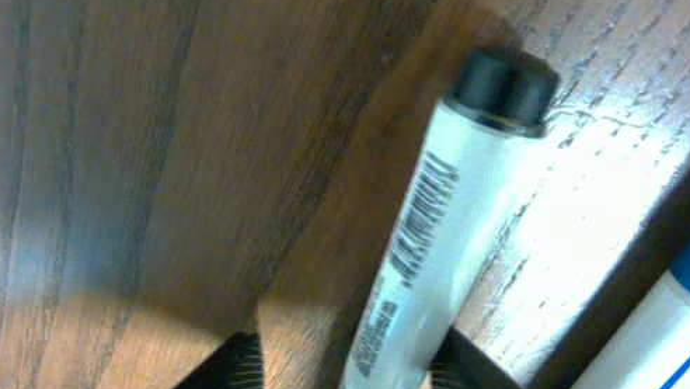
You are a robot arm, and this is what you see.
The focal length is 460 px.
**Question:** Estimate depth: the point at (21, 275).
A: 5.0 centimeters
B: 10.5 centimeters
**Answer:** B: 10.5 centimeters

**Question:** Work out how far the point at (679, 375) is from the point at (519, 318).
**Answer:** 2.7 centimeters

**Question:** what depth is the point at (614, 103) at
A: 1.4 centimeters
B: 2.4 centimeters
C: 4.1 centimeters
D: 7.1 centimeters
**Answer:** D: 7.1 centimeters

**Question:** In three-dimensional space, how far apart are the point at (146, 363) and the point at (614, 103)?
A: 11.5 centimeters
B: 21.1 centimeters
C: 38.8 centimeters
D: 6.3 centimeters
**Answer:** A: 11.5 centimeters

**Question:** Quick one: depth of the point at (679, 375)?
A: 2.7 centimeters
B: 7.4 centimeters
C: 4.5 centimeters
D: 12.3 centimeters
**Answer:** B: 7.4 centimeters

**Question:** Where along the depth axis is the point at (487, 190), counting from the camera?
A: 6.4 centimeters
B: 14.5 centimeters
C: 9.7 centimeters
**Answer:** A: 6.4 centimeters

